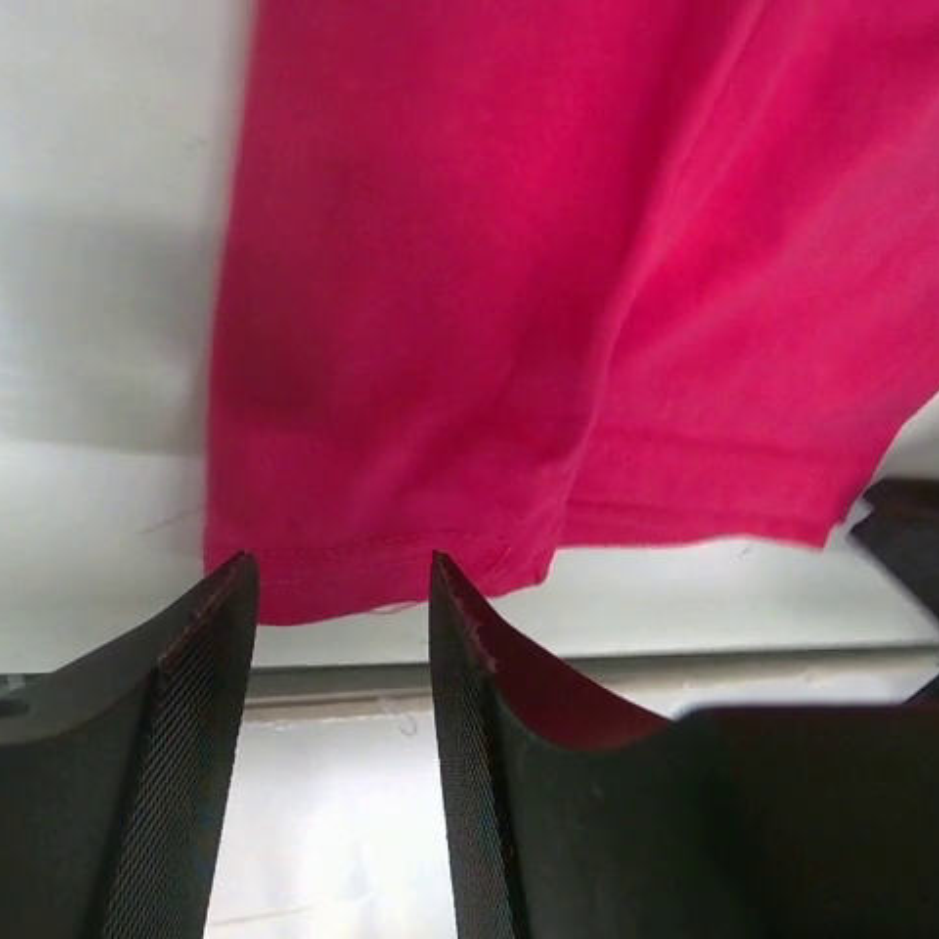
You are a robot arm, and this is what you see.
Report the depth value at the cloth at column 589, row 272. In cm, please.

15.5

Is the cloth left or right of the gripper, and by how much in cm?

right 5.0

